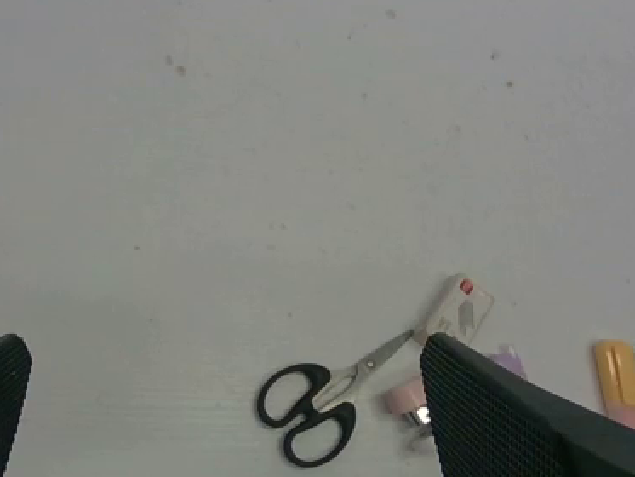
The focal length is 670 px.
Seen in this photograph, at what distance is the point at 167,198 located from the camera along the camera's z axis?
411 mm

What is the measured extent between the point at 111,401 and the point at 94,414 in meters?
0.012

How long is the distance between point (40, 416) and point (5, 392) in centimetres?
24.1

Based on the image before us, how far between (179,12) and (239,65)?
57 millimetres

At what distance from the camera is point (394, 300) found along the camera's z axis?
17.23 inches

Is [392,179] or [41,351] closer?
[41,351]

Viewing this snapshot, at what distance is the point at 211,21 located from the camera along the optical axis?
18.53 inches

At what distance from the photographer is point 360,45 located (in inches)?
19.94

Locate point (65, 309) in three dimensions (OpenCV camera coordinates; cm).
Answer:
(-14.4, 4.0, 36.5)

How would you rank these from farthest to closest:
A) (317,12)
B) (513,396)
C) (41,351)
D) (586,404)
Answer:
(317,12)
(586,404)
(41,351)
(513,396)

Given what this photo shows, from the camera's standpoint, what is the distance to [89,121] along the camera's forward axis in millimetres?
412

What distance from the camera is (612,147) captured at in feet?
1.814

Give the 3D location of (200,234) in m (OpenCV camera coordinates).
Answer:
(-0.074, -0.002, 0.409)

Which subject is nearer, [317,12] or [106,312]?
[106,312]

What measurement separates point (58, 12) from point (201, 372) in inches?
10.13

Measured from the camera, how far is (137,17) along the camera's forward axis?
452 millimetres

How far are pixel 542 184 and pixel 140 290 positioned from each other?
309 mm

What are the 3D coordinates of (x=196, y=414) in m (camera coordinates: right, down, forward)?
(-0.069, 0.100, 0.369)

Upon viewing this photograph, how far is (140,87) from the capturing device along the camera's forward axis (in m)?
0.433

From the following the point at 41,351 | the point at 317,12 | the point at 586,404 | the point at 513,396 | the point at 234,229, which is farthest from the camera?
the point at 317,12

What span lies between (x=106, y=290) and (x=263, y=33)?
222mm

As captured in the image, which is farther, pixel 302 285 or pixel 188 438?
pixel 302 285

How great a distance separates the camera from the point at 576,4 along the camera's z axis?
1.974 feet
